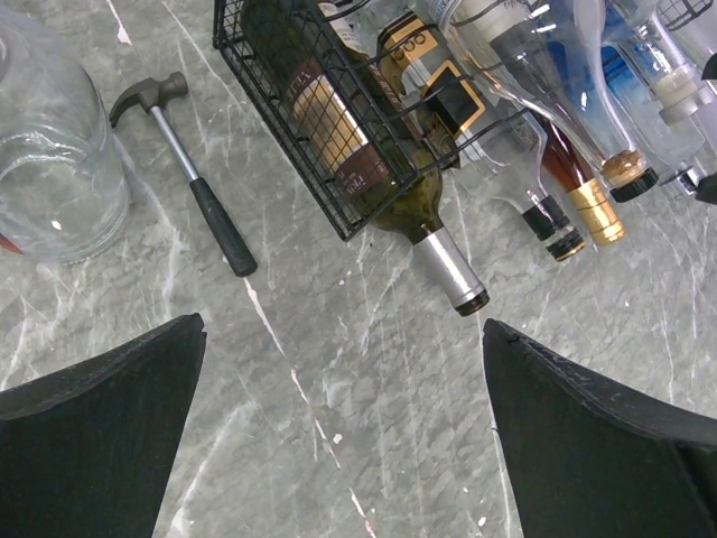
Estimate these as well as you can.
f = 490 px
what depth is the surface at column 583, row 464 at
83 mm
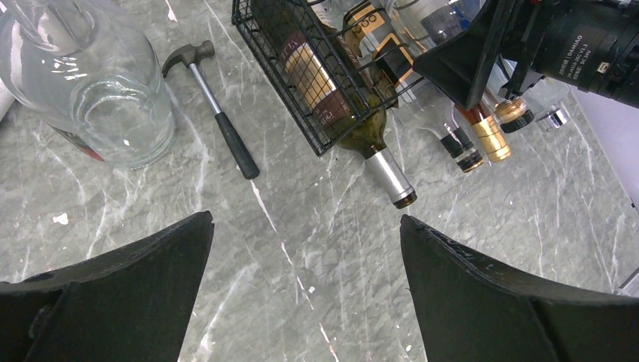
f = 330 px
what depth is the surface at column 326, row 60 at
341 mm
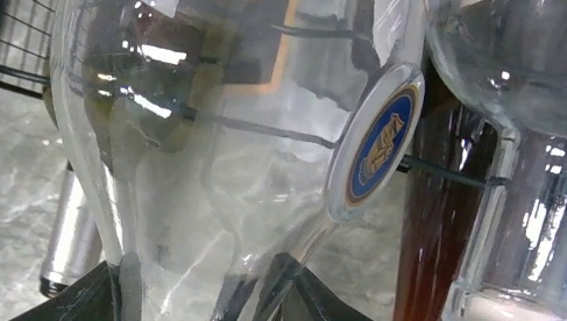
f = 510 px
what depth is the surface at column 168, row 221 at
107 mm
